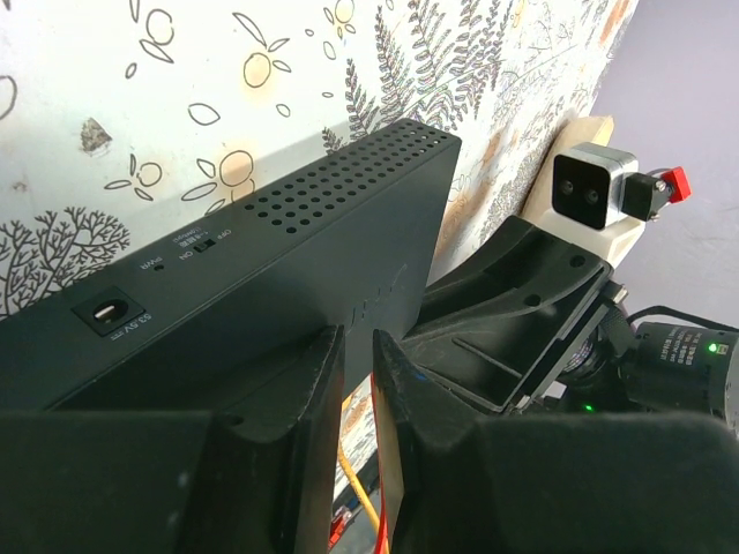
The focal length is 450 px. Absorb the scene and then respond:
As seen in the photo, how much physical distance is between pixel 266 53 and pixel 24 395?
0.09 meters

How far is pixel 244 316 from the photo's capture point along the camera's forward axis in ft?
0.34

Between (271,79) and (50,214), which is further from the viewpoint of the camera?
(271,79)

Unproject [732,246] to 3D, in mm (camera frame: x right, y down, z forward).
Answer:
(452, -42, 543)

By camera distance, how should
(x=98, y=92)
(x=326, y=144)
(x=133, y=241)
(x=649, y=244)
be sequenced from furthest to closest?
1. (x=649, y=244)
2. (x=326, y=144)
3. (x=133, y=241)
4. (x=98, y=92)

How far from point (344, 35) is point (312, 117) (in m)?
0.02

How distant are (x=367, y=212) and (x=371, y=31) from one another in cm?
5.5

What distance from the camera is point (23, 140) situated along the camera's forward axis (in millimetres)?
74

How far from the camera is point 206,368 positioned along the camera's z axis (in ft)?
0.33

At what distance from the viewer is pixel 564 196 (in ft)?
0.91

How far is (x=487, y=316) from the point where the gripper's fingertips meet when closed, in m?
0.10

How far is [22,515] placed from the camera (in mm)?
29

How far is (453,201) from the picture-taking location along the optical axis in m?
0.27

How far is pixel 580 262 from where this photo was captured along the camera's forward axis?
24.2 cm

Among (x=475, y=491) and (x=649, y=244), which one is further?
(x=649, y=244)

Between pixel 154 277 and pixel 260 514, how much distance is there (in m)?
0.06

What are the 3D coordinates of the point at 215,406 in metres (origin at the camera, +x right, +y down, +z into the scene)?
(-0.035, 0.031, 0.110)

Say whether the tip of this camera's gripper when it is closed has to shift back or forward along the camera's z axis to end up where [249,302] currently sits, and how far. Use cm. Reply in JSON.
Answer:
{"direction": "back", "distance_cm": 4.6}

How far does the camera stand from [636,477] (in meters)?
0.03

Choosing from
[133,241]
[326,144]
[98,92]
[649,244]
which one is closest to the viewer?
[98,92]

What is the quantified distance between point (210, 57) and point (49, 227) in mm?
47

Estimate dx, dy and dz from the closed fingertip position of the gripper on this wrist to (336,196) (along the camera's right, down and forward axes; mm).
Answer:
(-5, -41, -23)

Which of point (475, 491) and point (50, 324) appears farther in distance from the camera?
point (50, 324)

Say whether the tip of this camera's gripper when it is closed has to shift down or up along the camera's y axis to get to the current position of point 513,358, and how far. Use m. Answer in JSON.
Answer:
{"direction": "down", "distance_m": 0.024}

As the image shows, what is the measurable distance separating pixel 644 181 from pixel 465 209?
102mm

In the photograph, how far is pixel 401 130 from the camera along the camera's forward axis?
6.31 inches

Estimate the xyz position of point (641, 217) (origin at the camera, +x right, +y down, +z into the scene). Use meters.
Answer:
(0.158, -0.036, 0.252)
